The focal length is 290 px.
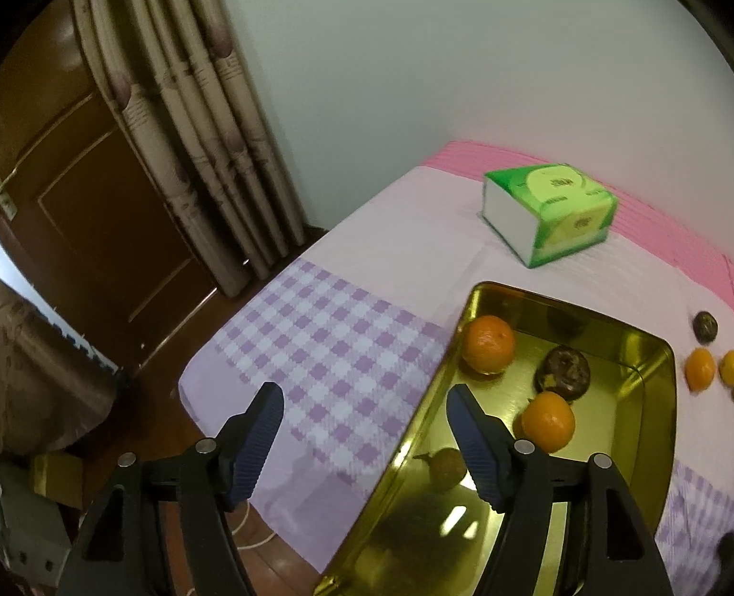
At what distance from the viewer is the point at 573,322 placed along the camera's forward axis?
174 millimetres

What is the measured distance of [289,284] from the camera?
12.04 inches

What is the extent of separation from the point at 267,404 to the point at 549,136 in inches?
21.10

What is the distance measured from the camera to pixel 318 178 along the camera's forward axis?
898 millimetres

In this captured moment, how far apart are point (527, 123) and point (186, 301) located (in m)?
1.264

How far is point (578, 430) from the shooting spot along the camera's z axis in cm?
15.4

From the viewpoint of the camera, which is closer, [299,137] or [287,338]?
[287,338]

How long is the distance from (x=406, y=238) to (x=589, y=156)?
36.3 cm

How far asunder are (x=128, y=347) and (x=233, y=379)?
1076mm

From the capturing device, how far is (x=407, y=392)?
0.678 feet

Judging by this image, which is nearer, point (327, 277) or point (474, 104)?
point (327, 277)

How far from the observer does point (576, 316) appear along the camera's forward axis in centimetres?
16.9

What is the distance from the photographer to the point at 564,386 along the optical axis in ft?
0.522

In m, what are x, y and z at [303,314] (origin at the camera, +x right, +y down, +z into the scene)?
(-0.060, 0.015, 0.275)

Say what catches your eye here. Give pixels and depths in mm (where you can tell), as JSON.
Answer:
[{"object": "dark brown fruit", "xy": [562, 372], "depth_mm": 164}, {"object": "green tissue box", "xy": [550, 212], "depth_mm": 217}, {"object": "orange", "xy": [487, 343], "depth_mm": 182}, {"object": "gold metal tray", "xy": [648, 383]}, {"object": "cloth-covered counter", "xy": [410, 254], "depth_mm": 300}]

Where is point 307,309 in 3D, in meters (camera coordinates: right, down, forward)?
(-0.057, 0.011, 0.278)

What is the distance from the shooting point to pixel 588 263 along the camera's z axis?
24.7cm
